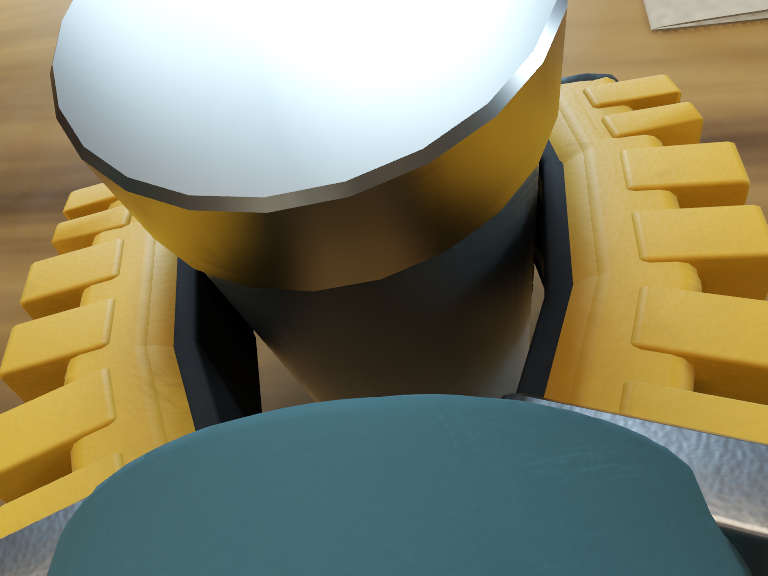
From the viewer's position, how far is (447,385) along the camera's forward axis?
4.40 inches

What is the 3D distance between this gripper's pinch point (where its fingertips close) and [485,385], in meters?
0.038

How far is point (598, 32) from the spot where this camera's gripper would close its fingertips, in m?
0.141

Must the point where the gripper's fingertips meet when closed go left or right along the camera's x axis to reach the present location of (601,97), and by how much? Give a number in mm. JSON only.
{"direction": "right", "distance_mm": 35}

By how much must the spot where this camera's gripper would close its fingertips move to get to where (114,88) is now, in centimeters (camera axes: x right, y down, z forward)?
(-2.8, -0.9, -4.9)

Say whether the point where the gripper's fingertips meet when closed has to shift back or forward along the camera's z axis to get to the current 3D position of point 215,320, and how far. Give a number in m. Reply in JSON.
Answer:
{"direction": "back", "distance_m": 0.022}

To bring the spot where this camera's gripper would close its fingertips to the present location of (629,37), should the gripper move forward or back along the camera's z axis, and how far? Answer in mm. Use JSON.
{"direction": "forward", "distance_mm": 92}

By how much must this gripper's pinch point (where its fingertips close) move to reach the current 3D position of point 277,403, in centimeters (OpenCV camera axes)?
(-2.7, 4.4, 5.3)

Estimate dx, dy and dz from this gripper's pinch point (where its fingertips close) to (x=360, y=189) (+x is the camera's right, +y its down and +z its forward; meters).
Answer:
(-0.001, 0.004, -0.060)

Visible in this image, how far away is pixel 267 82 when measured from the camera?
6.5 cm

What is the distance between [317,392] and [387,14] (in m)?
0.073

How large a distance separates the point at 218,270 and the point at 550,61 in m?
0.042

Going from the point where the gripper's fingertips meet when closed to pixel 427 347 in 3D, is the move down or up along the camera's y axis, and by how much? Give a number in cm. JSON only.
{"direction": "down", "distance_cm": 2.2}

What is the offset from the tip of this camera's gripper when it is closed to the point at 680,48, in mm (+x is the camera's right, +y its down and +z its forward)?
(96, -64, 86)

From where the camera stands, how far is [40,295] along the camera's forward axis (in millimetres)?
92

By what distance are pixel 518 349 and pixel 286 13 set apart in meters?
0.079

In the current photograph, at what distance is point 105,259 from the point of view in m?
0.095

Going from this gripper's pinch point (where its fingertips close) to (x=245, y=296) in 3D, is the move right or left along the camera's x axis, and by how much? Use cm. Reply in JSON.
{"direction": "left", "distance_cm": 1.7}

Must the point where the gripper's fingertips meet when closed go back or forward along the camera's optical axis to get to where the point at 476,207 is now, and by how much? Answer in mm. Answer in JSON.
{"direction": "back", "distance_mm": 49}

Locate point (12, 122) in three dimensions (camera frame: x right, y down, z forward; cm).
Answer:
(-14.2, -6.3, 24.4)
